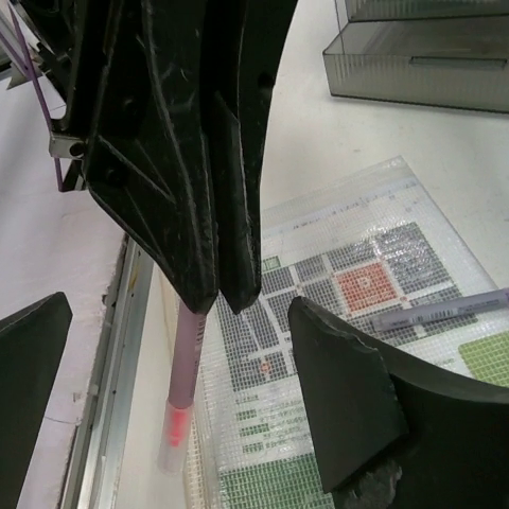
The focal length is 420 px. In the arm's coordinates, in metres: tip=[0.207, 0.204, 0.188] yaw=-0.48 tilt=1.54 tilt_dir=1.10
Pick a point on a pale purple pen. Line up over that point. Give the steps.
Pale purple pen: pixel (492, 297)
Spot straight below the gripper: (277, 431)
Error right in the picture ~ 0.151 m
Error up in the picture ~ 0.066 m
Picture right, in the arm's axes = (cos(yaw), sin(yaw)) = (cos(-0.48), sin(-0.48)) = (0.887, -0.462)
Picture up, in the arm's axes = (-sin(yaw), cos(yaw)) = (0.462, 0.887)
Move = error right * picture right + error up * picture up = 0.151 * (0.887, -0.462) + 0.066 * (0.462, 0.887) = (0.164, -0.011) m
Goal = tip + move = (0.207, 0.204) + (0.164, -0.011) = (0.371, 0.193) m
Distance to move = sqrt(0.164**2 + (-0.011)**2) = 0.164 m
Lined up before the move (within 0.02 m)? 0.164 >= 0.02, so no
